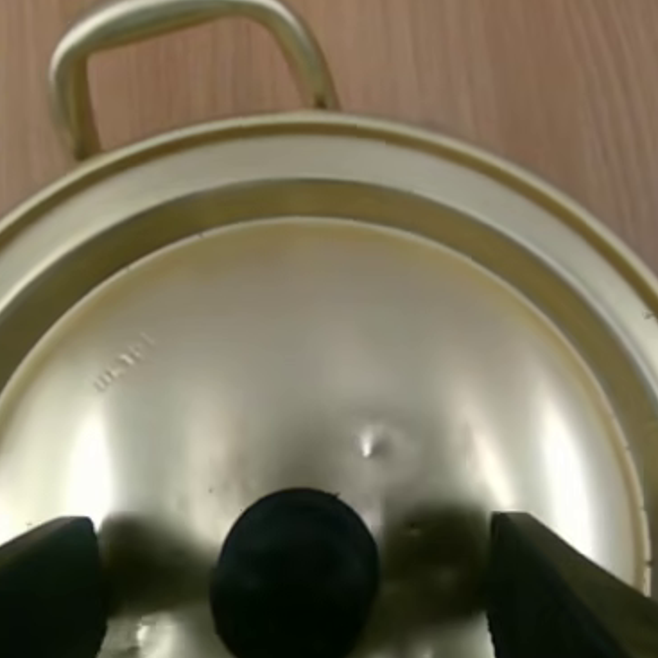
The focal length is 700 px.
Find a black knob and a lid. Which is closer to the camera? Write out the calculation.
Black knob: at (298, 565), depth ≈ 11.6 cm
Lid: at (343, 305), depth ≈ 13.6 cm
Compare the depths: 11.6 < 13.6
Closer to the camera: black knob
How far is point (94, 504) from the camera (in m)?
0.130
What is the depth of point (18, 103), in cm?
21.2
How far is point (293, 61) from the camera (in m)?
0.211
